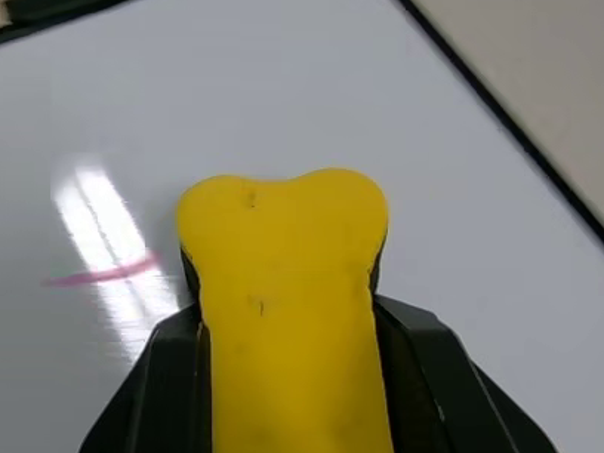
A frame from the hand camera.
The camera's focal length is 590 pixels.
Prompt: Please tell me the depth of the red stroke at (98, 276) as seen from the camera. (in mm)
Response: Around 109 mm.

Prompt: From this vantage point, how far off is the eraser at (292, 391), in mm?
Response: Roughly 83 mm from the viewpoint.

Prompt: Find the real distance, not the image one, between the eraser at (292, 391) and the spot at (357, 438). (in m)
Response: It's about 0.011 m.

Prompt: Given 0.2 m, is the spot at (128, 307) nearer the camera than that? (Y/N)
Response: Y

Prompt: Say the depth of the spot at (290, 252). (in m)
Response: Its depth is about 0.098 m.

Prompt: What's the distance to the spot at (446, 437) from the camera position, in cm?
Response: 6.6 cm or so.

